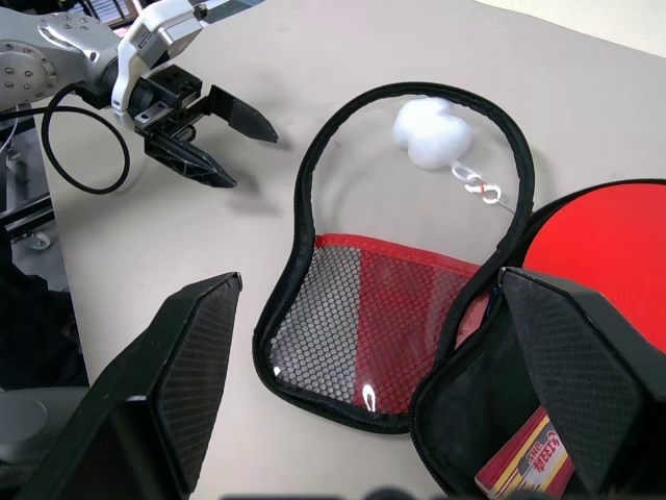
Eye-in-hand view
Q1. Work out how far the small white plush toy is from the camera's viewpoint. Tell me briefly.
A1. Looks like 13 in.

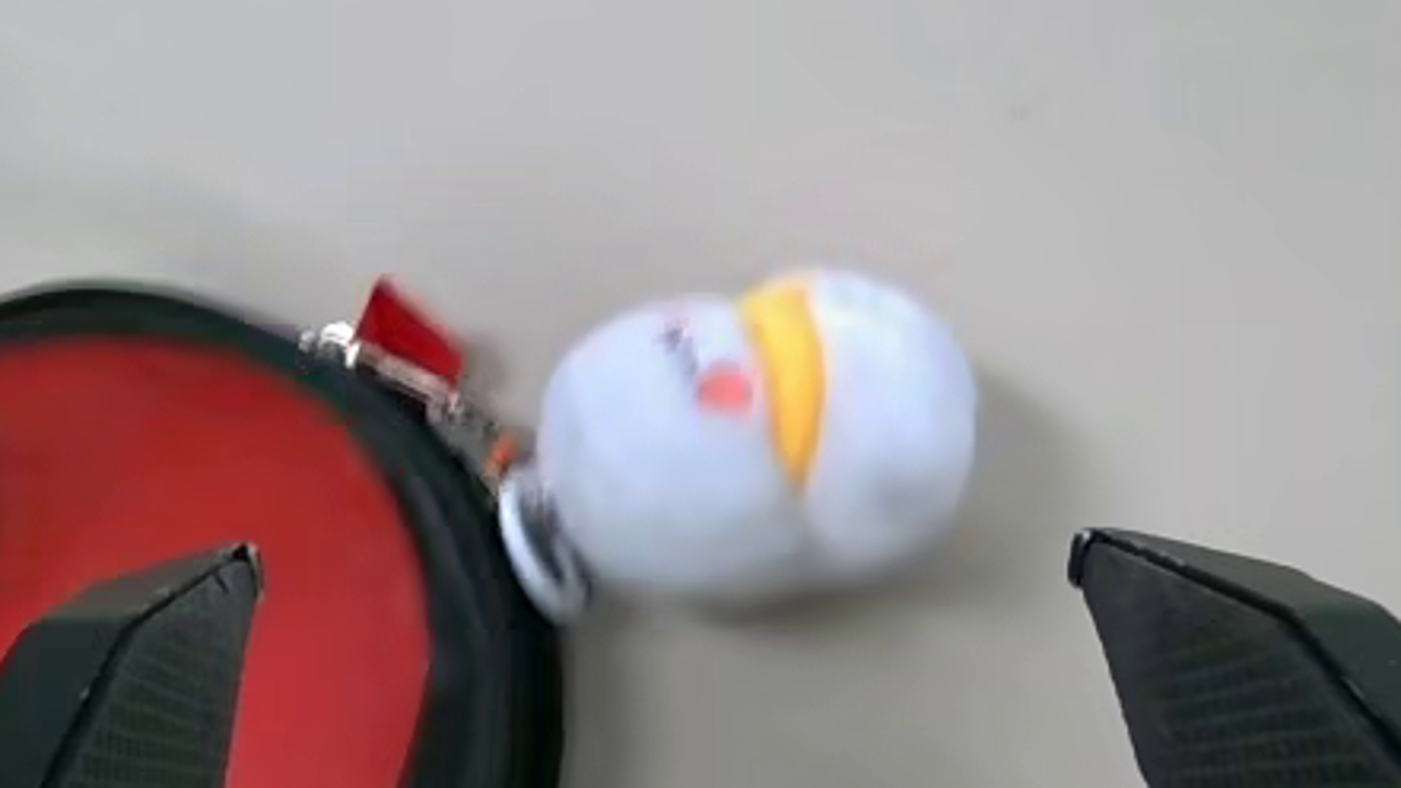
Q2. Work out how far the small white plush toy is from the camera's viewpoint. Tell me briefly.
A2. Looks like 7 in.

